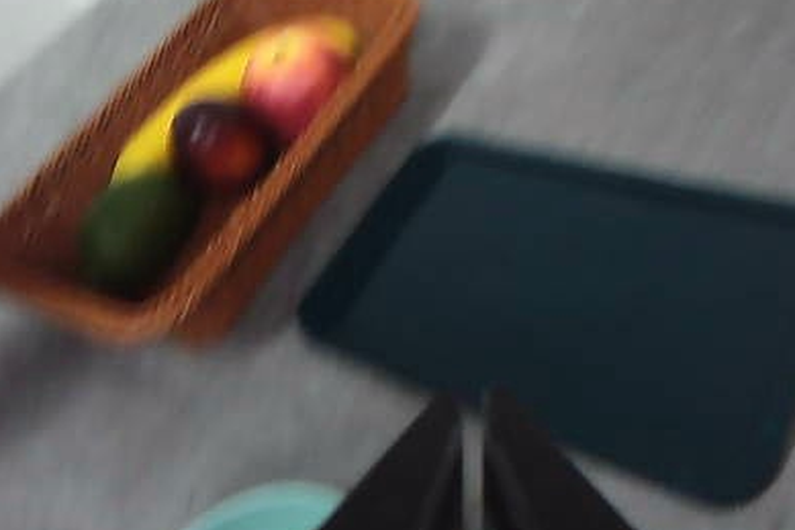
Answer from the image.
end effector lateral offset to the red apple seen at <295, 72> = 10.2 cm left
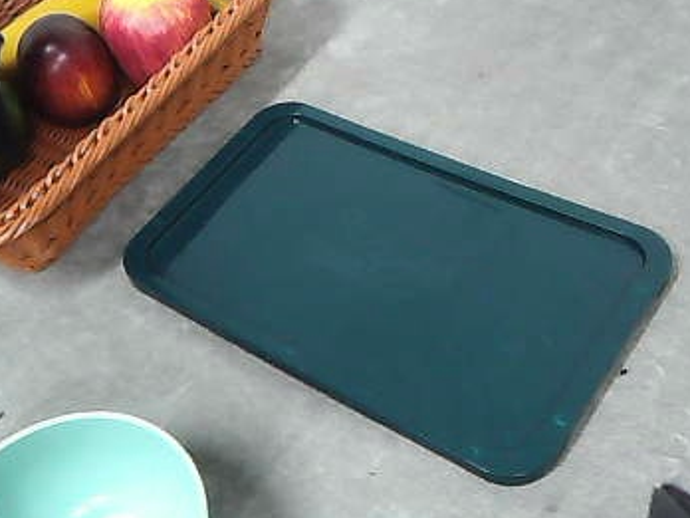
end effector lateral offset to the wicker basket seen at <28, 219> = 15.0 cm left
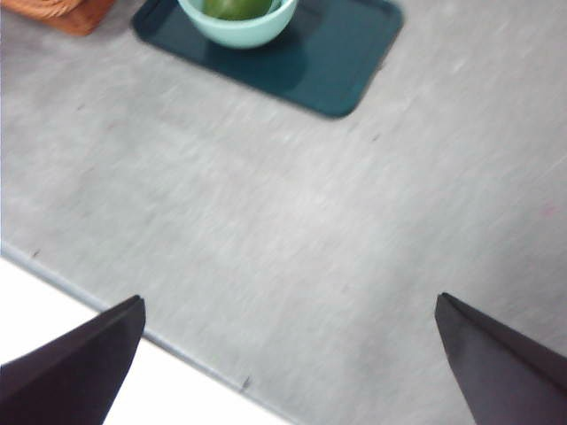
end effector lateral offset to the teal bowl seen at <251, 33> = 3.8 cm left
